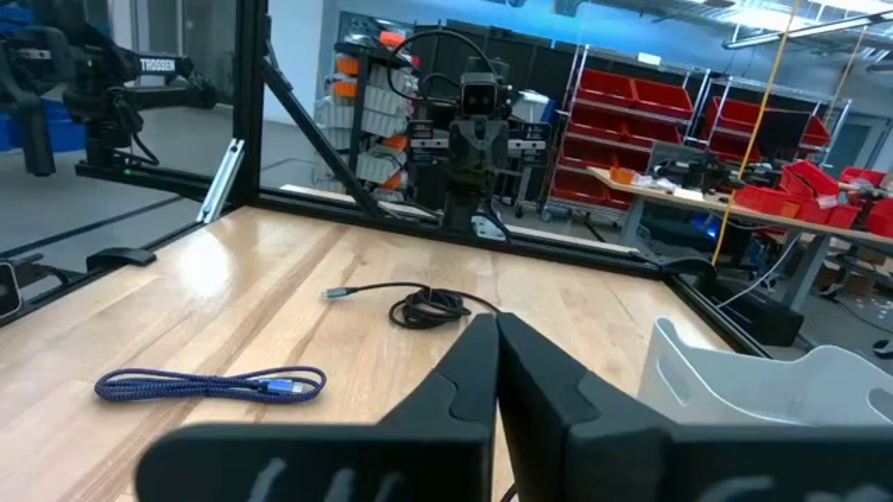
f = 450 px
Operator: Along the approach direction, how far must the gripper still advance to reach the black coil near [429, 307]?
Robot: 356 mm
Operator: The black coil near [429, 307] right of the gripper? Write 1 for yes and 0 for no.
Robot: 0
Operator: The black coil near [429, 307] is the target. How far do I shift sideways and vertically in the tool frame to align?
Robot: left by 33 mm, down by 179 mm
